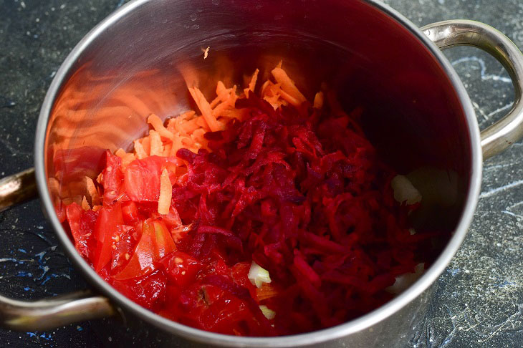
How wide do my fingers need to spread to hold the orange carrot shred @ (165, 193)?
Around 0.6 centimetres across.
Depth to the orange carrot shred @ (165, 193), please.
That's 38.9 centimetres.
